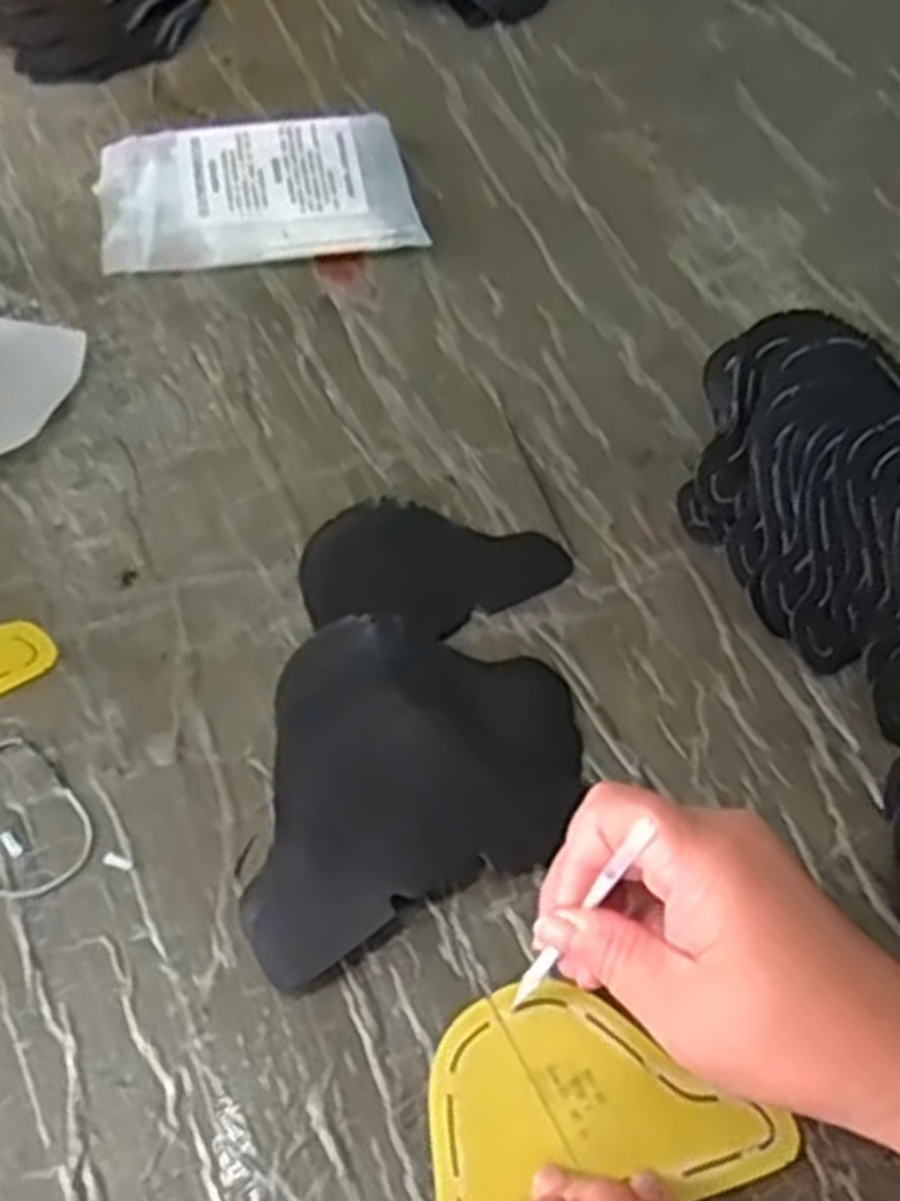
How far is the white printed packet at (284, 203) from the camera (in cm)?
63.3
